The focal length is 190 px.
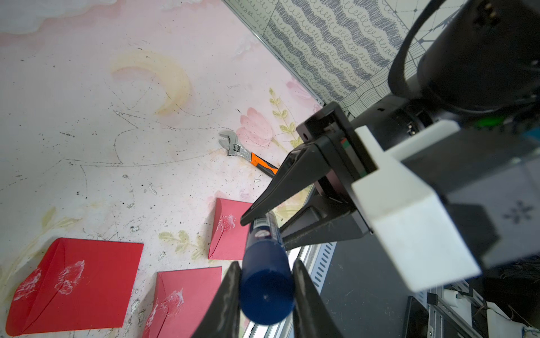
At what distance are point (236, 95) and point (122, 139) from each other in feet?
0.883

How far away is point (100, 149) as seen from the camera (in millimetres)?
335

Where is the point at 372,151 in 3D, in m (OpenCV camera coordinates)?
(0.052, -0.006, 0.092)

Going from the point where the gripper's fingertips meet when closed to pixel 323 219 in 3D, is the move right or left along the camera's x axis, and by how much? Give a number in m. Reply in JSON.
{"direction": "right", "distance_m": 0.042}

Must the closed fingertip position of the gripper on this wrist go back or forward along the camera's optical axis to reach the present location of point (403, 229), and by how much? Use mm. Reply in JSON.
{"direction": "back", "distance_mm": 37}

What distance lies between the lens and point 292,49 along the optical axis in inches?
25.75

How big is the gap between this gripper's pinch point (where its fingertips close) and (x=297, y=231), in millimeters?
56

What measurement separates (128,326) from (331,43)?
763mm

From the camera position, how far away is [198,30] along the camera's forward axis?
1.655 ft

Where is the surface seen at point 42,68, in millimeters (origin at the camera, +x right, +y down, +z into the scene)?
(-392, -157, 332)

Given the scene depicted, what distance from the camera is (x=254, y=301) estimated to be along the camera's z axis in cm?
7.7

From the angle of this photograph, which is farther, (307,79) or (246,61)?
(307,79)

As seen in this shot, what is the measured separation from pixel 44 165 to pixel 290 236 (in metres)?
0.401

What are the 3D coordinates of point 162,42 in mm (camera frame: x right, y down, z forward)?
(-244, -270, 449)

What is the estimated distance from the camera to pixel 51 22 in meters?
0.357

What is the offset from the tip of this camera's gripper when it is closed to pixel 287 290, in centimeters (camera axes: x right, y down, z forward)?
(0.8, -0.3, -1.8)

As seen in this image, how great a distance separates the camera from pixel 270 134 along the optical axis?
513 mm

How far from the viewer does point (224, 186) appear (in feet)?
1.365

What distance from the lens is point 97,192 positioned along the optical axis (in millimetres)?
317

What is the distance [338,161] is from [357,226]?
0.044 meters

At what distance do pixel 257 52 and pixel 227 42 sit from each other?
94 mm

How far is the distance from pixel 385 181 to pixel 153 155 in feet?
1.317

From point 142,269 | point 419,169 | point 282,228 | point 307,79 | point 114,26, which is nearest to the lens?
point 419,169

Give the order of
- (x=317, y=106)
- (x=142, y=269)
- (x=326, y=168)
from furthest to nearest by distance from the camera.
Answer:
(x=317, y=106), (x=142, y=269), (x=326, y=168)

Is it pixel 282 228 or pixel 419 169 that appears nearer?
pixel 419 169

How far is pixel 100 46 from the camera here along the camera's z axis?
384mm

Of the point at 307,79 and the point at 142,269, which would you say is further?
the point at 307,79
